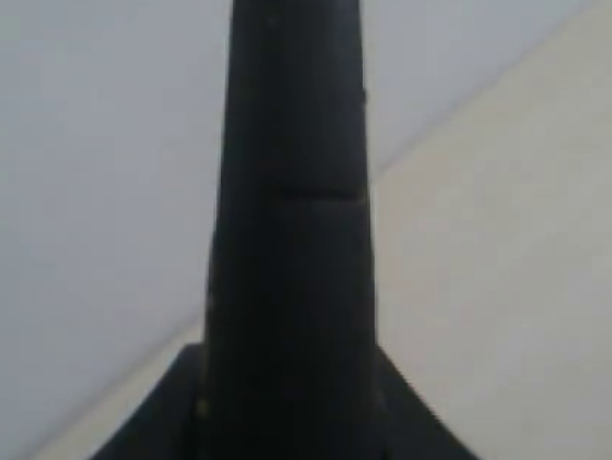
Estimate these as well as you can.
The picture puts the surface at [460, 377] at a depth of 43.1 cm.
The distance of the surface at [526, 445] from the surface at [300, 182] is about 34.8 cm.
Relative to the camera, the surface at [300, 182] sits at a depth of 8.4 cm.
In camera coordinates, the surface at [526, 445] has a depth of 39.1 cm.
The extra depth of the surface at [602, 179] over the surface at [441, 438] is 41.3 cm.
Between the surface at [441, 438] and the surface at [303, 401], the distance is 1.8 cm.
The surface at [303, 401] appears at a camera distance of 7.6 cm.
